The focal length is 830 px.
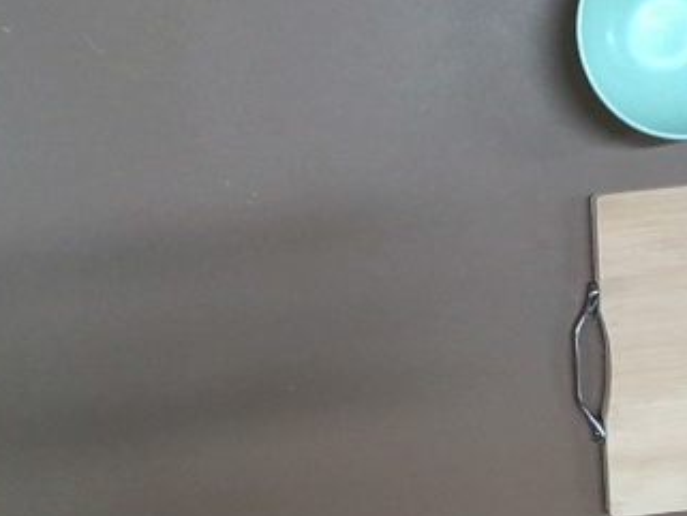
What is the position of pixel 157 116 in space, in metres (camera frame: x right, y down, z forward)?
(-0.119, -0.090, 0.559)

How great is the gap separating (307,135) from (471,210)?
119mm

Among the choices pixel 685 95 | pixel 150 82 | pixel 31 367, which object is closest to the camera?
pixel 685 95

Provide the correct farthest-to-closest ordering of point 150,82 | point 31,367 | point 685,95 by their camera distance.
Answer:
point 31,367 > point 150,82 > point 685,95

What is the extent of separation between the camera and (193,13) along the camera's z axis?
54.6 cm

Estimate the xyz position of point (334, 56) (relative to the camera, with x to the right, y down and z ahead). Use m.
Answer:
(-0.004, -0.127, 0.544)

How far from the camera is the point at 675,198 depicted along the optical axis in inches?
21.04

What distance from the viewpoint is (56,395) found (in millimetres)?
598

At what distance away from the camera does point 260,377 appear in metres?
0.58

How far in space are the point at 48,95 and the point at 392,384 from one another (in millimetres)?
294

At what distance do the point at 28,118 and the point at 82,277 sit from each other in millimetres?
107

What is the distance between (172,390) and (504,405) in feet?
0.77

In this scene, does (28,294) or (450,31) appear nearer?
(450,31)

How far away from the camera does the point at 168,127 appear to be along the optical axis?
0.56m

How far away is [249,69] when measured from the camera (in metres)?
0.55

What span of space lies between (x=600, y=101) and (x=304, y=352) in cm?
25.9

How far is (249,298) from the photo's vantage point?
576 mm

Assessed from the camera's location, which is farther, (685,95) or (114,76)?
(114,76)

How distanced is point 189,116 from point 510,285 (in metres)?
0.24

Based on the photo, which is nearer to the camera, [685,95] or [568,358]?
[685,95]

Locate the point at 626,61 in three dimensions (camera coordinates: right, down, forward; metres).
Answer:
(0.178, -0.124, 0.521)

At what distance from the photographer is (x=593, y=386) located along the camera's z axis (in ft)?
1.86

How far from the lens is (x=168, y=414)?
1.952ft
